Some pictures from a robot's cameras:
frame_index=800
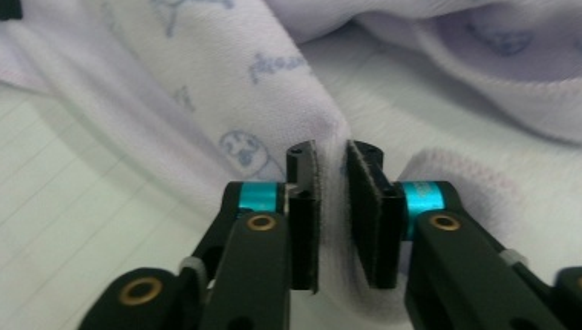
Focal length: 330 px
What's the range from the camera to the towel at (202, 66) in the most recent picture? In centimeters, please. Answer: about 12.6 cm
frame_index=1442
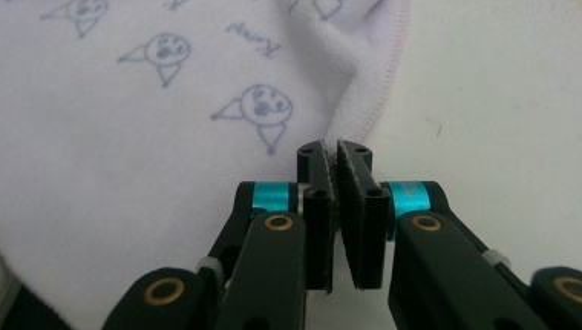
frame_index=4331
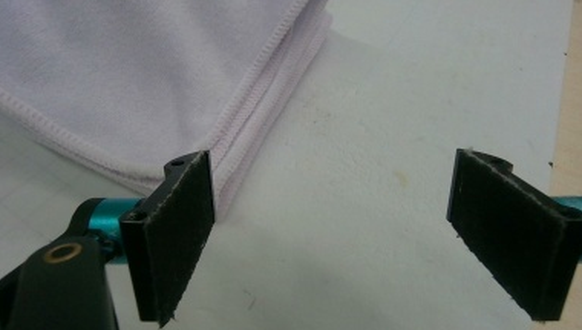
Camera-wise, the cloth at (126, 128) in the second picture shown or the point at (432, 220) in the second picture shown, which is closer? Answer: the point at (432, 220) in the second picture shown
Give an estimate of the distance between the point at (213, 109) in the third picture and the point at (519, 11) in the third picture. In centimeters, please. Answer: about 29.1 cm
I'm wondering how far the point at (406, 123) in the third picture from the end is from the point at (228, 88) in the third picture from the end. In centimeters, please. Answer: about 7.4 cm
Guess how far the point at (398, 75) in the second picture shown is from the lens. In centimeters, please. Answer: about 13.3 cm
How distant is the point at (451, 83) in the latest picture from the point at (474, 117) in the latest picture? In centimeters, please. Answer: about 3.3 cm
